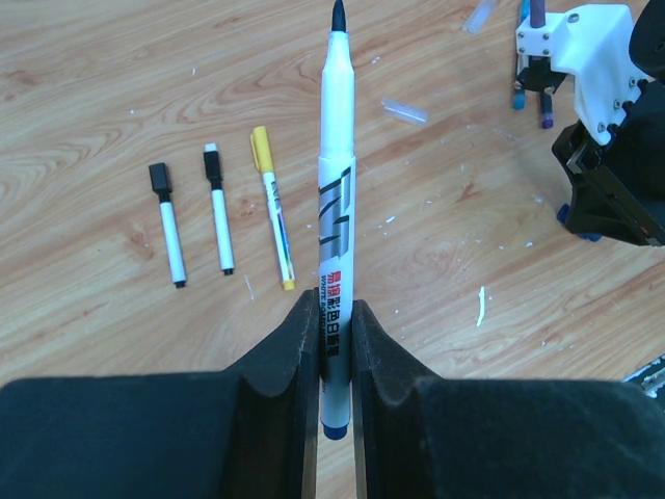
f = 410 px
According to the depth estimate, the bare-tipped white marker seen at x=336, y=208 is 108 millimetres from the camera.
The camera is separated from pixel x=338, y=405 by 129 millimetres.
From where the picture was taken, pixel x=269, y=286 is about 335 millimetres away.
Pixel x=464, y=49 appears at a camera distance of 383 millimetres.
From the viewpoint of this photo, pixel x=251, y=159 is 351 millimetres away.
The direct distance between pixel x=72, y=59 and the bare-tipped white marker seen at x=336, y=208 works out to 375 millimetres.
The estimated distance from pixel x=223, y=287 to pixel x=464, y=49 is 313 millimetres.
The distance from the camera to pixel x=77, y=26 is 359 millimetres.
